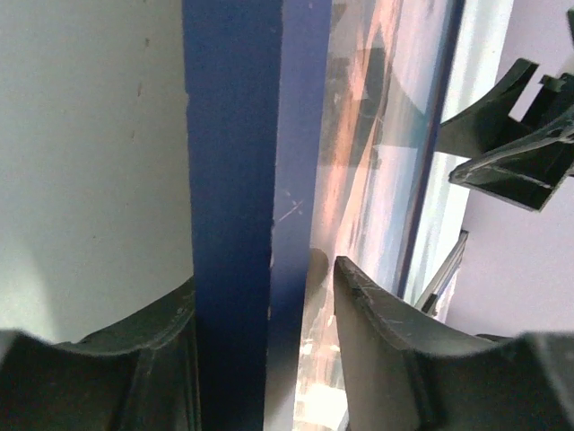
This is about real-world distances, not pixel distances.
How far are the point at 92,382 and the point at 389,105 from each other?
180mm

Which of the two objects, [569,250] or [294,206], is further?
[569,250]

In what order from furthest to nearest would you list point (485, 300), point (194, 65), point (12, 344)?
point (485, 300), point (194, 65), point (12, 344)

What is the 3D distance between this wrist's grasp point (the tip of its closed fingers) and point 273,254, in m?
0.068

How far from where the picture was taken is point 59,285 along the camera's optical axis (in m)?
0.123

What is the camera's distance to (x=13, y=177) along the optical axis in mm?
103

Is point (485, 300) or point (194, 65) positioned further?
point (485, 300)

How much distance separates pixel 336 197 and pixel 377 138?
0.052 metres

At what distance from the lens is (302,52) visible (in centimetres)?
7.4

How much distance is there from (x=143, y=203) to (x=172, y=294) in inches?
1.90

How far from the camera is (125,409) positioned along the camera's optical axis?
5.8cm

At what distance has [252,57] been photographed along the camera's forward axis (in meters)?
0.069

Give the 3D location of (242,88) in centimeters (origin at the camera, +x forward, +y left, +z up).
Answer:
(7.1, 0.8, 2.4)

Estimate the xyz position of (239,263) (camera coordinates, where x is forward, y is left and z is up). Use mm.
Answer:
(84, 10, -10)

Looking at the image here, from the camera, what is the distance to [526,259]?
78.0cm

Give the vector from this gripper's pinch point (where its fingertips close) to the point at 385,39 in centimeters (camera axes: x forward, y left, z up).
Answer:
(1.6, -4.4, 9.4)

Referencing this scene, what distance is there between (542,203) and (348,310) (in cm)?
28.2

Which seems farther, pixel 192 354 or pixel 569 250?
pixel 569 250

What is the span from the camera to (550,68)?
2.040 ft

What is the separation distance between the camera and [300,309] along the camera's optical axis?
100mm

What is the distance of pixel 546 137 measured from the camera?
0.296 meters

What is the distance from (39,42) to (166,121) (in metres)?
0.045

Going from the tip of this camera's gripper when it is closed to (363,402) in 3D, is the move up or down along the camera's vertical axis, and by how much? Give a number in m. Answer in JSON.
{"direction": "down", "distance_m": 0.027}

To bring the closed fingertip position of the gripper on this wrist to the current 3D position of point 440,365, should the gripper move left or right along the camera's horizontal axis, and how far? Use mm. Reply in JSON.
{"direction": "right", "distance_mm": 21}

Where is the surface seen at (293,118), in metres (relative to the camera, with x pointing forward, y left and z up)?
(0.077, -0.001, 0.019)

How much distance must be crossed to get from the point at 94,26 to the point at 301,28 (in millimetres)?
70

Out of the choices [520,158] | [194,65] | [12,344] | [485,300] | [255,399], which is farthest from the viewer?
[485,300]
